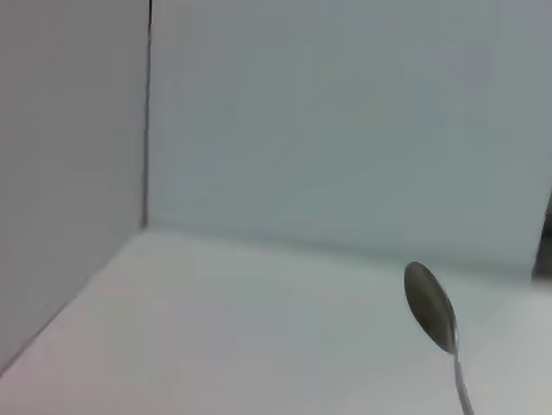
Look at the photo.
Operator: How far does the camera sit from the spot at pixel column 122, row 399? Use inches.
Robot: 22.6 in
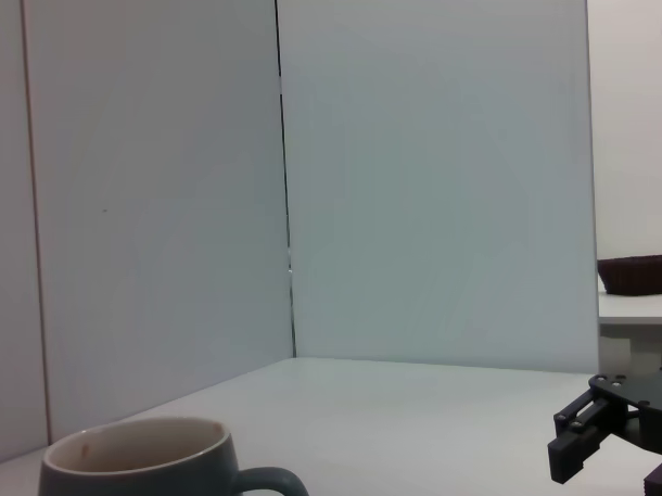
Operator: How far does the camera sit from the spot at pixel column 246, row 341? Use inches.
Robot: 32.3 in
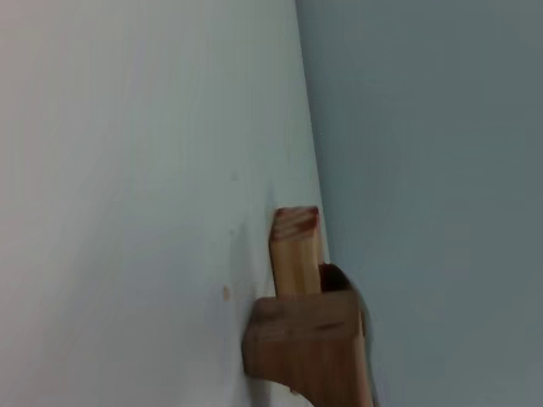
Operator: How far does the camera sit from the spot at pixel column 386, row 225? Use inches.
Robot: 20.1 in
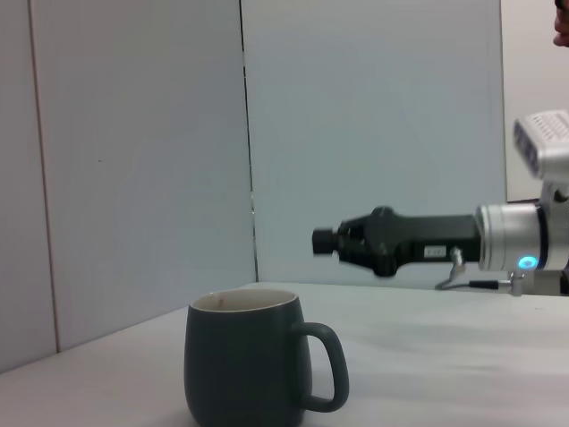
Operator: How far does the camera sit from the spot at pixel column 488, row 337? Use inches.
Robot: 21.5 in
